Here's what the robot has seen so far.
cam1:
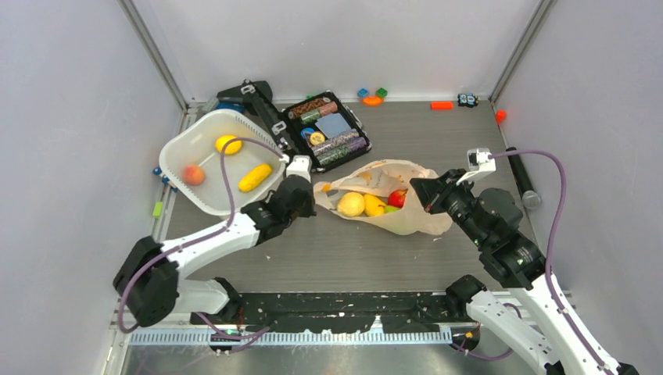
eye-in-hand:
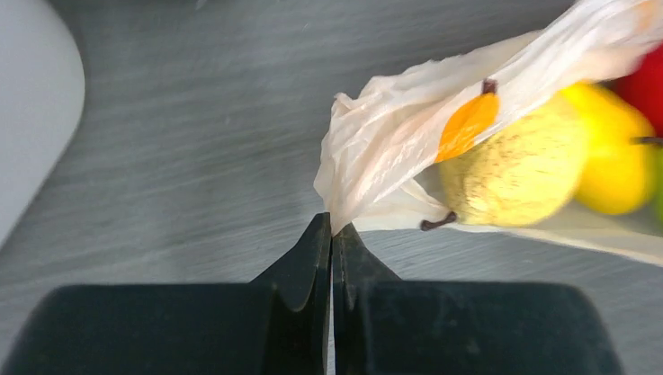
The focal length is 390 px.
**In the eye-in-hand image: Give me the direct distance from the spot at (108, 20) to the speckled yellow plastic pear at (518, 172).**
approximately 23.9 cm

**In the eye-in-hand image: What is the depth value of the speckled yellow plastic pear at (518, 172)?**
approximately 17.6 cm

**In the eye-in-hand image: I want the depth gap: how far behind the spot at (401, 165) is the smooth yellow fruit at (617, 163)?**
approximately 10.2 cm

